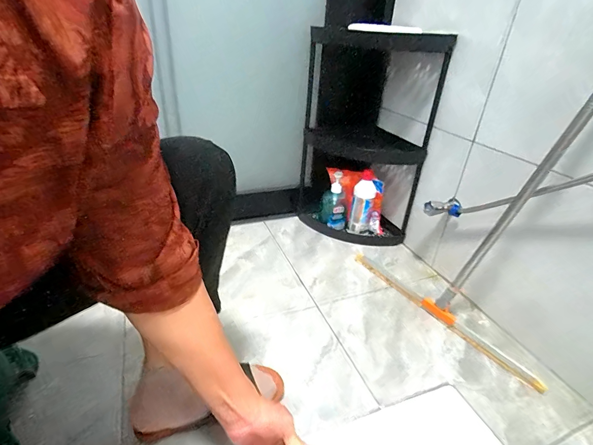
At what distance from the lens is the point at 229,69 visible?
0.99m

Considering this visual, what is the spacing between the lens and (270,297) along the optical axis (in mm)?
798

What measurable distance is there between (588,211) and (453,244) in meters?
0.30

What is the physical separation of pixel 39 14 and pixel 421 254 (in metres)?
0.94

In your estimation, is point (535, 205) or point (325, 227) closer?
point (535, 205)

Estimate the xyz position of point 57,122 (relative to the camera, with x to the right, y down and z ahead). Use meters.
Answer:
(-0.138, -0.058, 0.194)

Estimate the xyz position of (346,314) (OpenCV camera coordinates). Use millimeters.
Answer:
(112, 206, 749)

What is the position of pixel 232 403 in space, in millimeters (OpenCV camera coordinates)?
(-75, 212, 393)

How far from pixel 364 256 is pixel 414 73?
0.51 m

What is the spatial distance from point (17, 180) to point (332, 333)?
622 millimetres

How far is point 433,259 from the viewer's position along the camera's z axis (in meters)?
0.92

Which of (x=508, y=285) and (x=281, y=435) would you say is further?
(x=508, y=285)

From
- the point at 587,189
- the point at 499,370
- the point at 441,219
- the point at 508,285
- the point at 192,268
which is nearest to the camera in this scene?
the point at 192,268

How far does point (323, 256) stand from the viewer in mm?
942

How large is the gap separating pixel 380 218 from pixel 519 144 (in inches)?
16.29

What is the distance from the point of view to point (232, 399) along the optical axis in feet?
1.29

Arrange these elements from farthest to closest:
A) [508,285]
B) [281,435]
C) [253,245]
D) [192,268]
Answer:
[253,245] > [508,285] > [281,435] > [192,268]

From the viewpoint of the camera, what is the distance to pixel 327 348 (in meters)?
0.68

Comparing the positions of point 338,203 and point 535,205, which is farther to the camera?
point 338,203

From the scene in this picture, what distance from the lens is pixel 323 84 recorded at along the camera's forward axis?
975mm

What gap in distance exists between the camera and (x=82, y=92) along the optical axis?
19.2 centimetres

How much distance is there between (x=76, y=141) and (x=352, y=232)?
34.06 inches

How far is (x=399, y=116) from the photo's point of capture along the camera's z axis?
38.12 inches
